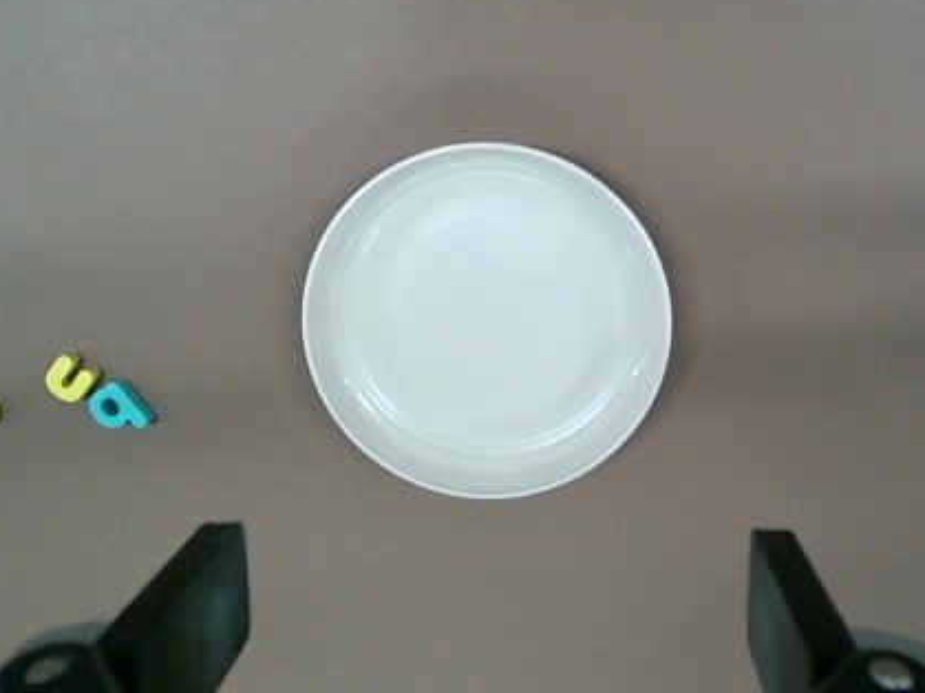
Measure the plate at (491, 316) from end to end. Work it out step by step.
True span ≈ 19.8 cm
Edge pixels: (303, 321), (670, 321)
Span in pixels = 670 − 303 = 367 px
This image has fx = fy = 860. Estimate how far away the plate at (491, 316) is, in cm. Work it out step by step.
Depth = focal length × true span / span in pixels = 860 × 19.8 / 367 = 46.4 cm
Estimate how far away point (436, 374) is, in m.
0.487
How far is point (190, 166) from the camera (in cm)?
47.2
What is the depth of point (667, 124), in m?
0.465
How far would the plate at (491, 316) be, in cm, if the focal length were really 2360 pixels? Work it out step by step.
Depth = focal length × true span / span in pixels = 2360 × 19.8 / 367 = 127.3 cm
